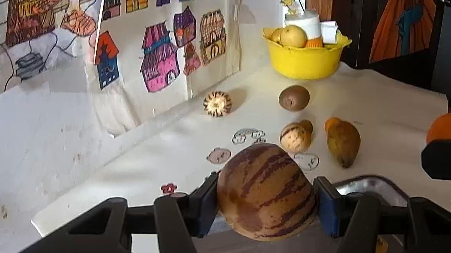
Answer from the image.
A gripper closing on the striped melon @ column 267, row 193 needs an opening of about 4.4 centimeters.
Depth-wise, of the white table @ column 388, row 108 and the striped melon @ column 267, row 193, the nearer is the striped melon.
